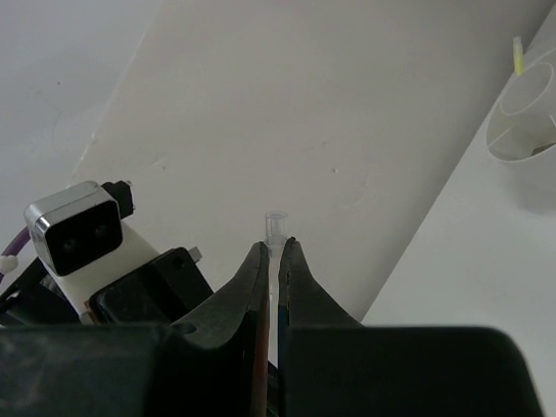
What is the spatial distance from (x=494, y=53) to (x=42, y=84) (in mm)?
755

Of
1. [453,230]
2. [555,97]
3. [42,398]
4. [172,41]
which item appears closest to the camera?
[42,398]

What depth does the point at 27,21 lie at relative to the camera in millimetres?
632

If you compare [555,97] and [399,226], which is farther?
[399,226]

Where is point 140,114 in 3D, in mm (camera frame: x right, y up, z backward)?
(-223, 153, -661)

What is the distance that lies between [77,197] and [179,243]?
1.588ft

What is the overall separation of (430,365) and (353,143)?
67.9cm

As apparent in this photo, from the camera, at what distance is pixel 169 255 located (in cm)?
24.4

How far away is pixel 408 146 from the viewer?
2.277 feet

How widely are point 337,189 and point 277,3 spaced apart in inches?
12.66

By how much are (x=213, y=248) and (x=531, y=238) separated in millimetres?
479

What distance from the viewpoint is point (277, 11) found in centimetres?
64.3

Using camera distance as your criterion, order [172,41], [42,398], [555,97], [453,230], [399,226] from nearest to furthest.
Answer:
1. [42,398]
2. [555,97]
3. [453,230]
4. [172,41]
5. [399,226]

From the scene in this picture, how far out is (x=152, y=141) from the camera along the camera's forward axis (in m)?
0.669

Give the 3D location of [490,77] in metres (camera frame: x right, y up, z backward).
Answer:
(0.370, 0.229, -0.679)

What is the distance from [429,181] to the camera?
0.706m

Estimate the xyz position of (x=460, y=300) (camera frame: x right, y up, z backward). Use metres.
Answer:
(0.236, -0.120, -0.514)

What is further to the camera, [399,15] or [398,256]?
[398,256]

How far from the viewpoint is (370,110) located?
2.231 feet

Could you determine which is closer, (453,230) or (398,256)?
(453,230)

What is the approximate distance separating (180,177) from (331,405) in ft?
2.219

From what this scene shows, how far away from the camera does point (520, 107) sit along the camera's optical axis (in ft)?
1.372

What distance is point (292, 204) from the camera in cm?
70.1
